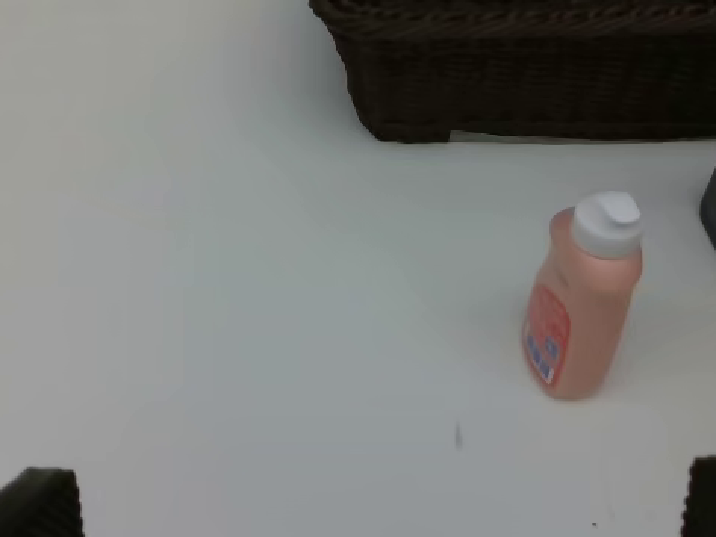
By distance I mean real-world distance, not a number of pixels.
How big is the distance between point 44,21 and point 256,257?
0.862 feet

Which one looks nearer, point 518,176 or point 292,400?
point 292,400

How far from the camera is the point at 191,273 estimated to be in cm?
48.9

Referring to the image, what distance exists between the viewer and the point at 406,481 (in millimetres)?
413

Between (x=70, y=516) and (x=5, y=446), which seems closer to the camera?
(x=70, y=516)

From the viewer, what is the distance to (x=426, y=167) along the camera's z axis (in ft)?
1.788

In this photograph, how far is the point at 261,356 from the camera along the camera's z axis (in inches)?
17.92

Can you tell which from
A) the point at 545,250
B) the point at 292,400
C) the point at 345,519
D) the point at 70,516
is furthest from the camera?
the point at 545,250

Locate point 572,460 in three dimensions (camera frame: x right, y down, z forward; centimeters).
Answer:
(9.8, 8.7, 42.3)

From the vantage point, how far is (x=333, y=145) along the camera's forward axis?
0.556 metres

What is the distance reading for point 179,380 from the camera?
44.5 centimetres

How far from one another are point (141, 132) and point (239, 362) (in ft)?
0.601

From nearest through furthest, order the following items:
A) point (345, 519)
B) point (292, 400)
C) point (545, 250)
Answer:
point (345, 519) < point (292, 400) < point (545, 250)

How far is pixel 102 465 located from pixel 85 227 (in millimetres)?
149

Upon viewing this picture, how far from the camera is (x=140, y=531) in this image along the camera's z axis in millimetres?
395

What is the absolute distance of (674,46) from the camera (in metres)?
0.491

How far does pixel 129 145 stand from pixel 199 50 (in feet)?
0.326

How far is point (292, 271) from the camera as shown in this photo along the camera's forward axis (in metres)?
0.491

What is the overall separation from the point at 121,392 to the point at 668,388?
0.861 ft

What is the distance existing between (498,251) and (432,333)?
0.069 meters

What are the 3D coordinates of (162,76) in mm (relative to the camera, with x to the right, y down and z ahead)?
(-126, -124, 594)

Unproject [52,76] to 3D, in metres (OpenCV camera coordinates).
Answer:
(-0.196, -0.123, 0.591)

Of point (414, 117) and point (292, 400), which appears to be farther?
point (414, 117)
